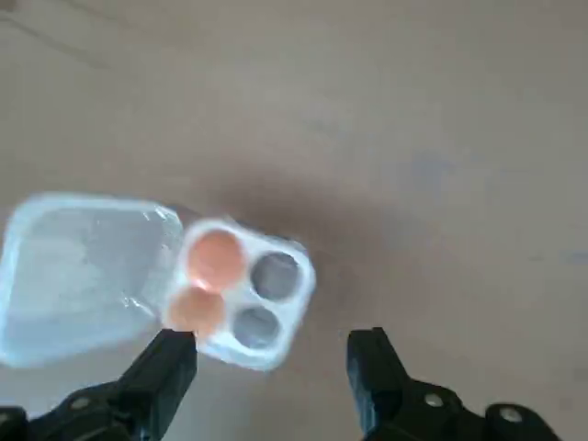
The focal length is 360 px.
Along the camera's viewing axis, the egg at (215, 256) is 24.2 centimetres out.
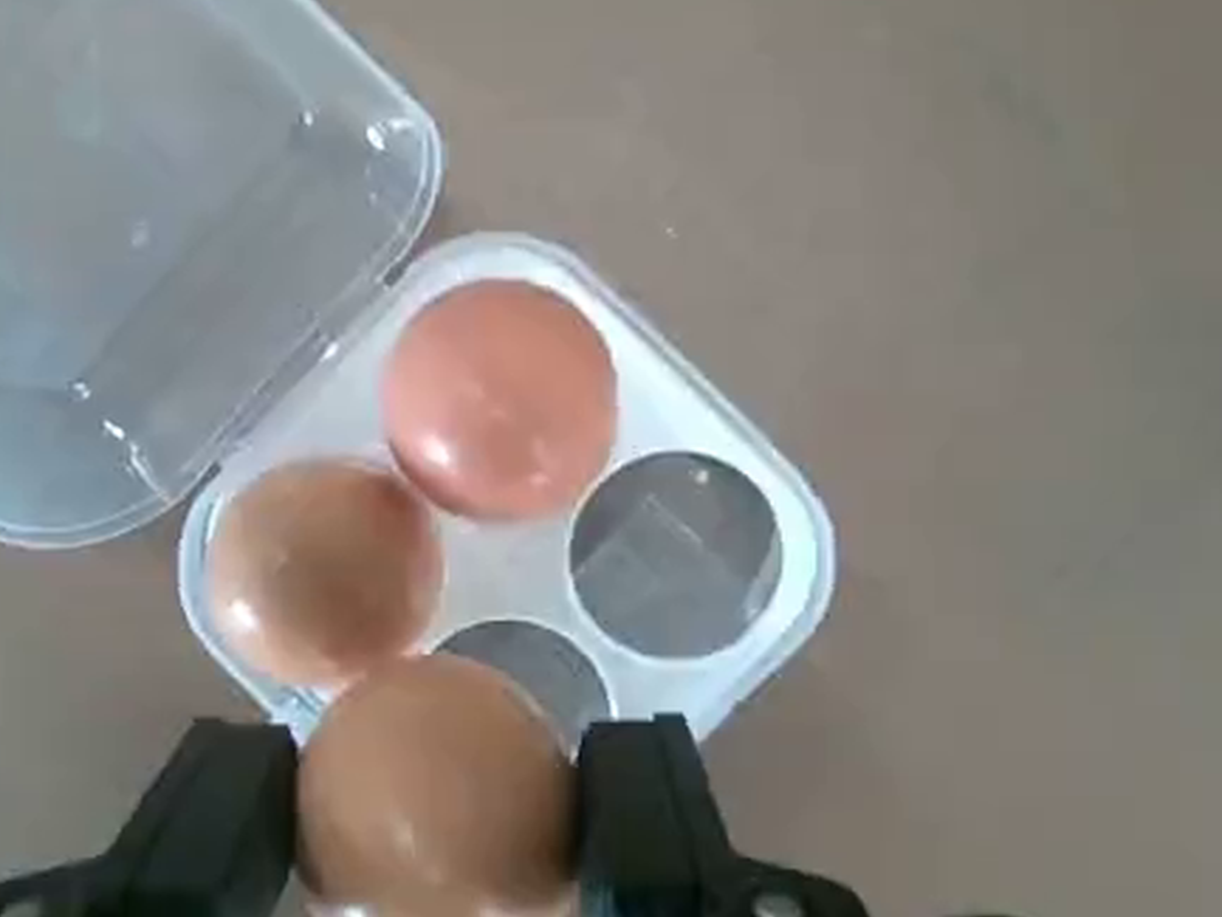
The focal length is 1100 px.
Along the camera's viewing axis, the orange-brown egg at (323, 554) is 18.6 centimetres out.
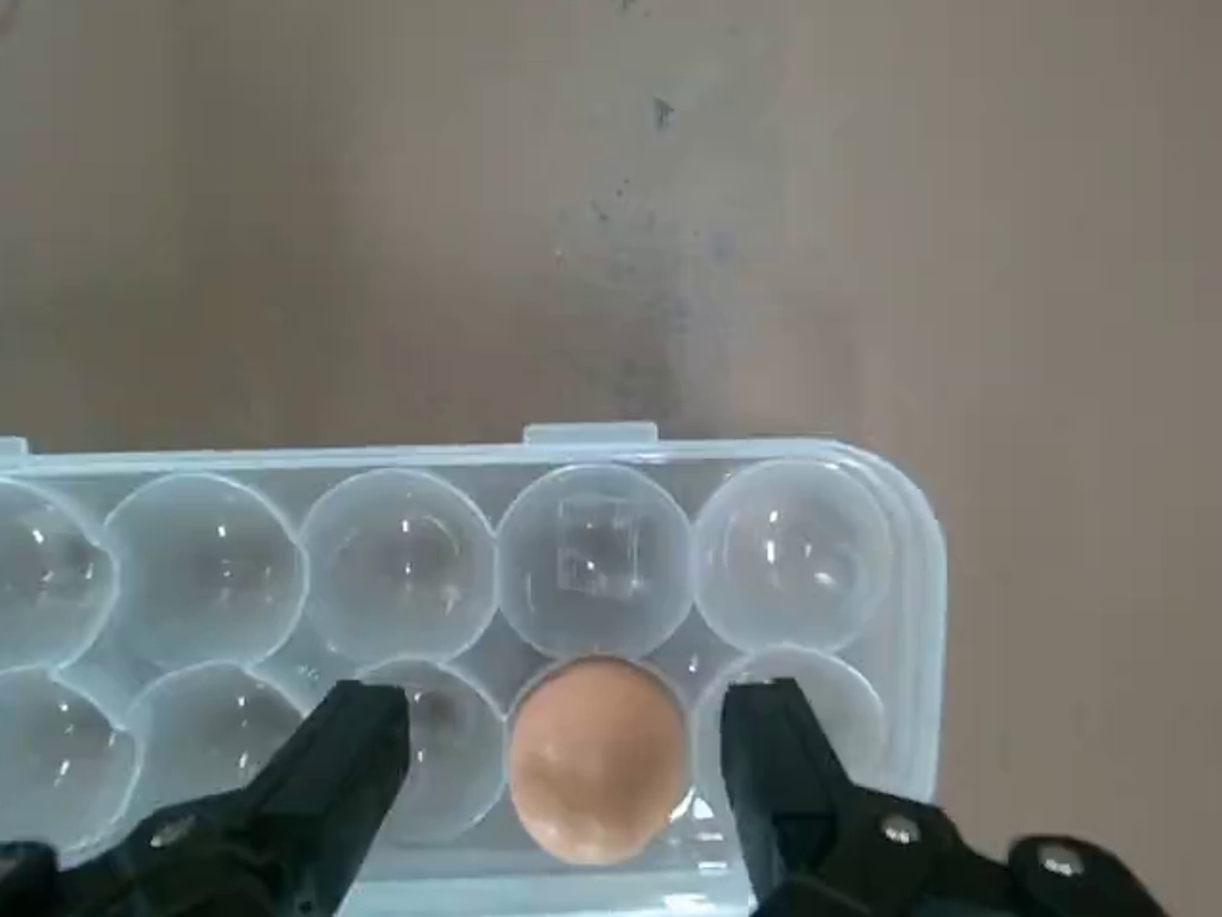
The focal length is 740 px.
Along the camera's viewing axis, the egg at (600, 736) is 16.6 centimetres out.
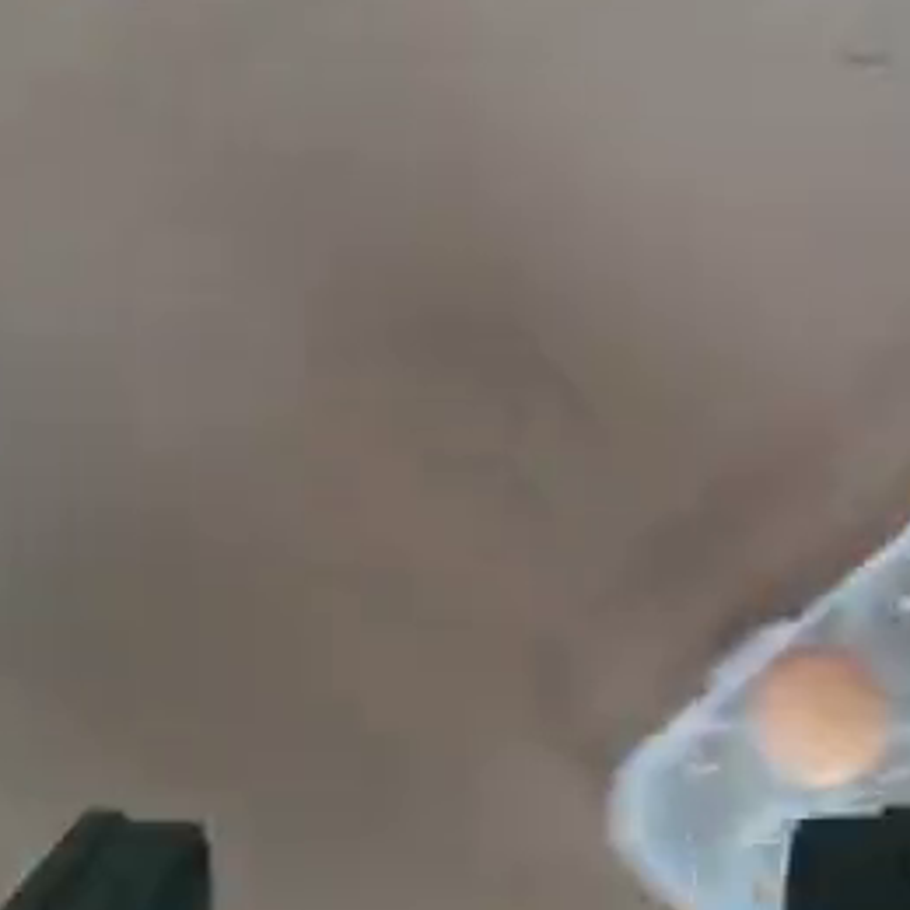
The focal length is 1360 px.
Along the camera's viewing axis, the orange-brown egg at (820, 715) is 42.8 centimetres out.
